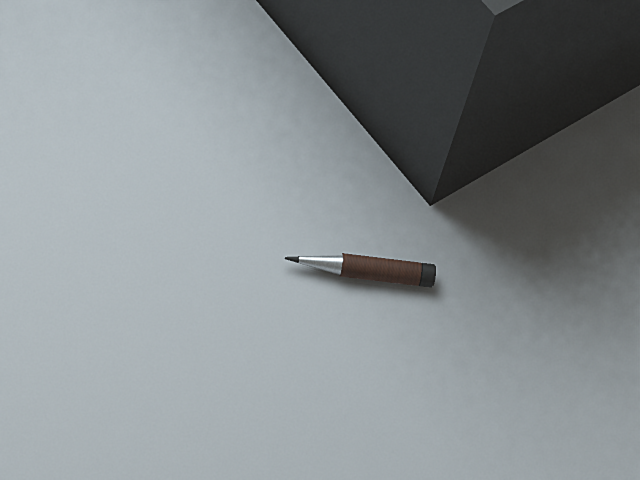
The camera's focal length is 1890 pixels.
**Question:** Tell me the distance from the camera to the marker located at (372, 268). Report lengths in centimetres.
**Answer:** Approximately 129 cm

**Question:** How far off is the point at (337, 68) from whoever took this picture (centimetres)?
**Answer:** Approximately 135 cm

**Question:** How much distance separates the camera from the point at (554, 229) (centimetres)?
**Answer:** Approximately 134 cm

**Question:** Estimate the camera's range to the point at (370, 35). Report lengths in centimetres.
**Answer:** Approximately 129 cm

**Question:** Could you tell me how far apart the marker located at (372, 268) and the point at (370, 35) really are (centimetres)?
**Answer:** Approximately 16 cm

